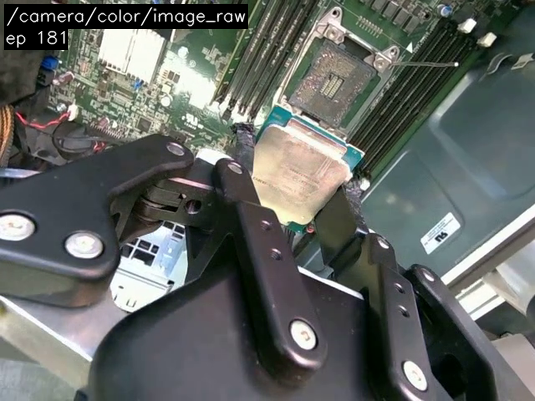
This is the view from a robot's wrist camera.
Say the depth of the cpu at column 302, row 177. 145mm
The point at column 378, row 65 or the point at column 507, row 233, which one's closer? the point at column 507, row 233
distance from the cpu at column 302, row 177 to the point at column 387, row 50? 179mm
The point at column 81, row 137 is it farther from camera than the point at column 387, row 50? yep
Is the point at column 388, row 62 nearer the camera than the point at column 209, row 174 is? nope
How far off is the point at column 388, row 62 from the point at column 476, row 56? 69mm
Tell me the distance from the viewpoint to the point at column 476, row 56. 263mm
